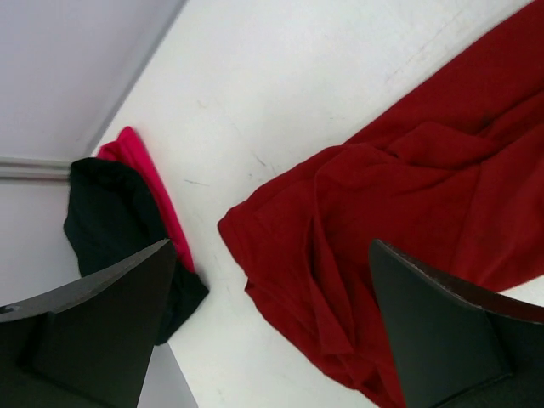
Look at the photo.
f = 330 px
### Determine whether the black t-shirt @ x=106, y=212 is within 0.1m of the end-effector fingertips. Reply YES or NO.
NO

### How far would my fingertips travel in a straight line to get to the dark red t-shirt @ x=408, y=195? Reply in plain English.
The gap is 0.146m.

